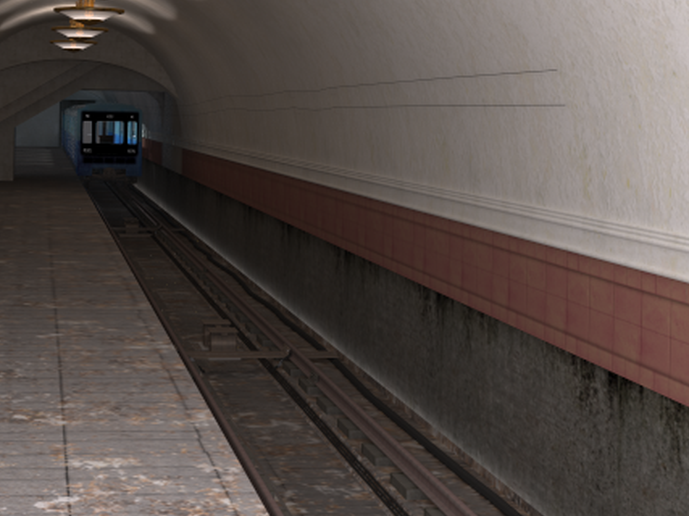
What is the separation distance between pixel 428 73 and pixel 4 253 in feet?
25.2

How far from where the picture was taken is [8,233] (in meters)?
21.0

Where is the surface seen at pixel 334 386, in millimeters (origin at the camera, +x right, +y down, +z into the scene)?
(-103, 1244, 14195)

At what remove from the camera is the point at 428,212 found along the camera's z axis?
13057 mm

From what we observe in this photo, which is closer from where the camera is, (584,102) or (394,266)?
(584,102)

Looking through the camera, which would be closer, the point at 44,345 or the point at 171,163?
the point at 44,345

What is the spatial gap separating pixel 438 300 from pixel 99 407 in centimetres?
497

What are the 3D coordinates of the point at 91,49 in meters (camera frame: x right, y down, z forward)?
(-6.11, -5.03, 33.97)

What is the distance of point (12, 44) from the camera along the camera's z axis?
3354 cm

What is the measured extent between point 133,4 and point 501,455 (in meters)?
16.7

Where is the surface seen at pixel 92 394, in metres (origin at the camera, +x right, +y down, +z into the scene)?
(-1.63, 0.88, 9.32)

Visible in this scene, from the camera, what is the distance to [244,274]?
2491 cm

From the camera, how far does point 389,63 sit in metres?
13.5

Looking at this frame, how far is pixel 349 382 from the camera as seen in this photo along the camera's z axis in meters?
15.6

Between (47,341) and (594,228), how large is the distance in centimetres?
455

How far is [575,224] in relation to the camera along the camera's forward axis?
31.4 feet

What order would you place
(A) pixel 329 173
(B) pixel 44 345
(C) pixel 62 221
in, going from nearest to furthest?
(B) pixel 44 345
(A) pixel 329 173
(C) pixel 62 221

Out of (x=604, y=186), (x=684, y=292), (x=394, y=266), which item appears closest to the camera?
(x=684, y=292)

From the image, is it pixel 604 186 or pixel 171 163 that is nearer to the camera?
pixel 604 186

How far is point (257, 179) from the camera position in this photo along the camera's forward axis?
2331 centimetres

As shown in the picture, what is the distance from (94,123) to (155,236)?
560 inches

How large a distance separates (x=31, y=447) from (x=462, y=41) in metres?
5.01

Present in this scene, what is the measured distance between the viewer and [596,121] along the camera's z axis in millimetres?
9052
